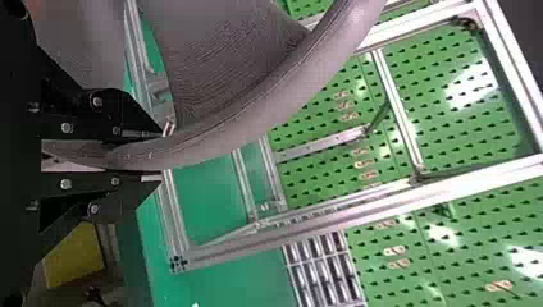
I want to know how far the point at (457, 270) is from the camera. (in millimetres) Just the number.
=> 1003
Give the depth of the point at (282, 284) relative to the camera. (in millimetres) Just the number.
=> 844
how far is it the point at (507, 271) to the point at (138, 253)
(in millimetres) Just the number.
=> 1234
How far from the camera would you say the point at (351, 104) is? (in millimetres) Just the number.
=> 1148
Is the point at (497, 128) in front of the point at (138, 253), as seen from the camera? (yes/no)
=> No.
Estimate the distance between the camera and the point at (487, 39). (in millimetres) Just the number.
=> 305
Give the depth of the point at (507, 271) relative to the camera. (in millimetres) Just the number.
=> 976
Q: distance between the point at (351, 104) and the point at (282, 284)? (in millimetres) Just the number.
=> 744
